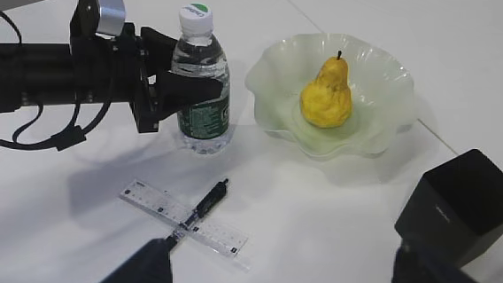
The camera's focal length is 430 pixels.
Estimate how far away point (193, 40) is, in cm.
42.9
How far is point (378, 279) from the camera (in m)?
0.452
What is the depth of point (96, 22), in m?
0.364
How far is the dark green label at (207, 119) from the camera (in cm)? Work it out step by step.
Actual size ≈ 5.8 cm
Endpoints: (180, 128), (228, 114)
Size in pixels = √((228 - 180)² + (128 - 114)²) = 50 px
Depth = focal length · actual size / size in pixels = 430 · 5.8 / 50 = 49.9 cm
